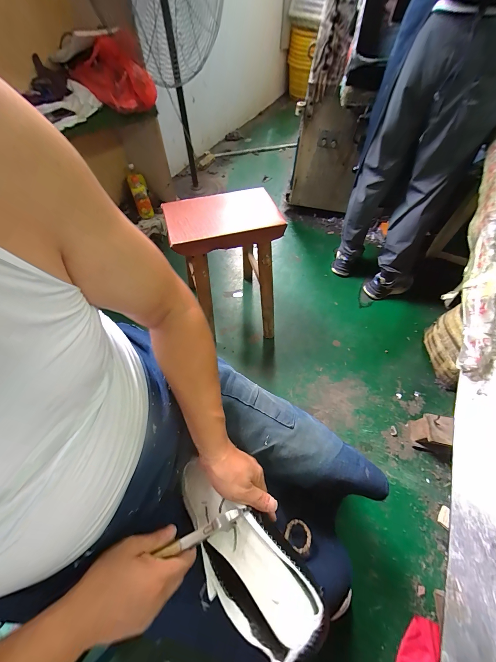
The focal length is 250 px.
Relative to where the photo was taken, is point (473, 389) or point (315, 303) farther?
point (315, 303)

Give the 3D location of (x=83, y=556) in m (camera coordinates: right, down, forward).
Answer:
(-0.185, 0.254, 0.282)

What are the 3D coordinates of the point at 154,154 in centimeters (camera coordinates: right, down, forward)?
(-49.3, -93.4, 132.3)

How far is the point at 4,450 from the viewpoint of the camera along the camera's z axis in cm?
19.0

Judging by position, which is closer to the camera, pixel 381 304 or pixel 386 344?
pixel 386 344

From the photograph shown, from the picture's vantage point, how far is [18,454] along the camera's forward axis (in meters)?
0.20

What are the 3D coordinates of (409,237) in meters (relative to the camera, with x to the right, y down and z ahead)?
(0.693, -0.400, 1.072)

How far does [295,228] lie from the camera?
1.62 m

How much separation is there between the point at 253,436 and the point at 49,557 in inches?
10.79

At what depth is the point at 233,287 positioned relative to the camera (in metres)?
1.33

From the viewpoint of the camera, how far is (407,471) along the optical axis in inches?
34.88

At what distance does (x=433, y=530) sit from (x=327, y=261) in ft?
4.02

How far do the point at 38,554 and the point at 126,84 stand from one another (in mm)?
1433

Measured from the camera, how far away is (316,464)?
439mm

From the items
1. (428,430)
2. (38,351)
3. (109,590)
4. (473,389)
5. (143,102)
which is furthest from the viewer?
(143,102)

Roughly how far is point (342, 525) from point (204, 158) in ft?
8.11

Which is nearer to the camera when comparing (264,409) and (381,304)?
(264,409)

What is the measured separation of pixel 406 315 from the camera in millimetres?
1270

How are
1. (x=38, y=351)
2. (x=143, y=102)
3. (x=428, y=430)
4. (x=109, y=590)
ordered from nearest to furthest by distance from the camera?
(x=38, y=351)
(x=109, y=590)
(x=428, y=430)
(x=143, y=102)

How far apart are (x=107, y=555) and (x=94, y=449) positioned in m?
0.13

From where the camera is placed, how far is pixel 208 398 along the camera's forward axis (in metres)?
0.36

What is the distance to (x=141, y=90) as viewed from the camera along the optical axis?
103.3 centimetres

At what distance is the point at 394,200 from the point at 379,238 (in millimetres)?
424
